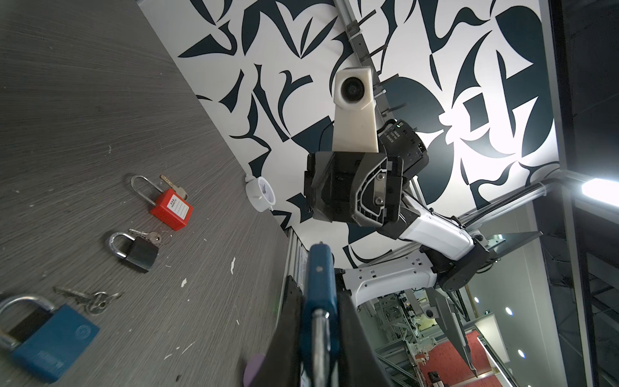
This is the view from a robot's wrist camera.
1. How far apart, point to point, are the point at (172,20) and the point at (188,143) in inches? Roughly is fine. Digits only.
14
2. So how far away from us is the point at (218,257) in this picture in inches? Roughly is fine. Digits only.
15
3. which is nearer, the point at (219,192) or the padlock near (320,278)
padlock near (320,278)
